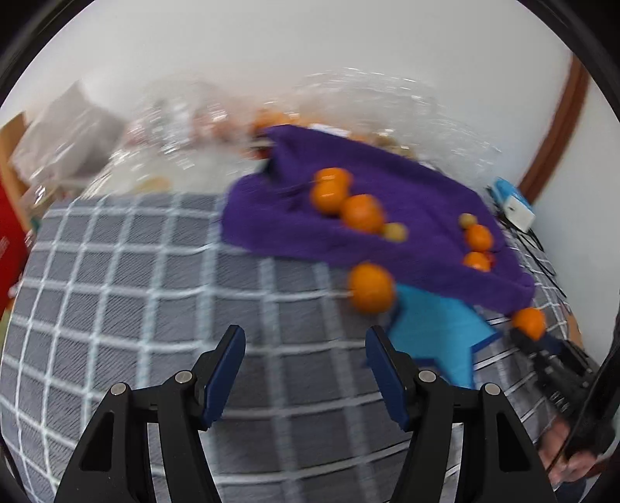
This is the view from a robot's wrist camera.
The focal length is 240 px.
Operator: From the camera, how far is the purple towel in cm? Reply in plain English.
Robot: The purple towel sits about 15.8 centimeters away.
Operator: What distance separates the orange located at (371, 283) from the camera in cm? Reply in plain English.
Robot: 15.7 centimeters from the camera.
Operator: How wide is the orange located at (371, 283) from the gripper's point of view in cm? Reply in plain English.
Robot: I'd say 3.2 centimeters.
